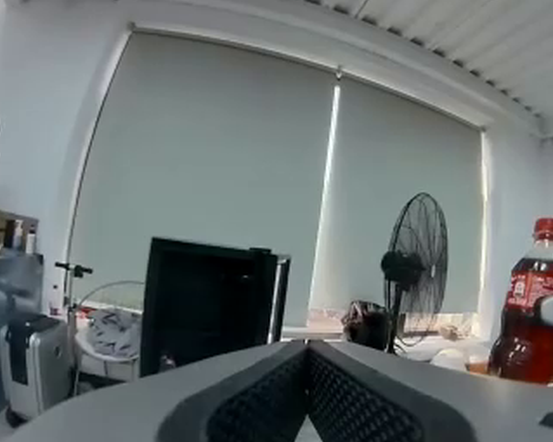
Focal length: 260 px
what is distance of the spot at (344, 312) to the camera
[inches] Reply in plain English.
The spot at (344, 312) sits 76.0 in from the camera.

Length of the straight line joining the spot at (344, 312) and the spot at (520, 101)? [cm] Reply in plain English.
As the crow flies, the spot at (344, 312) to the spot at (520, 101) is 310.0 cm.

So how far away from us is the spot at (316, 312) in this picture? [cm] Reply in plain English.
The spot at (316, 312) appears at a camera distance of 190.1 cm.

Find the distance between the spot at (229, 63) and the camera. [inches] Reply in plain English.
The camera is separated from the spot at (229, 63) by 72.8 in.

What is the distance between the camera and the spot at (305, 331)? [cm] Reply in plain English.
The depth of the spot at (305, 331) is 187.0 cm.

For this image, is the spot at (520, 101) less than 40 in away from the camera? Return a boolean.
False

